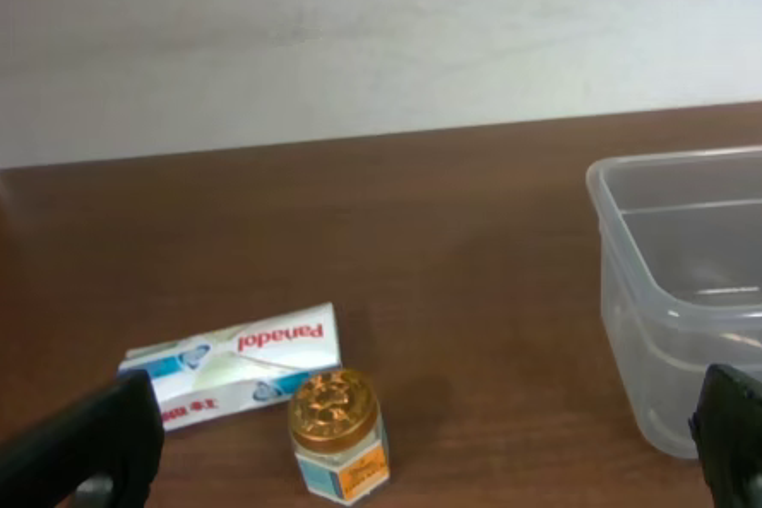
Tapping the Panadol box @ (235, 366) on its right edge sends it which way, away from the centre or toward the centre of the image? away from the centre
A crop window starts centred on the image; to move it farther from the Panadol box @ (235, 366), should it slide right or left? right
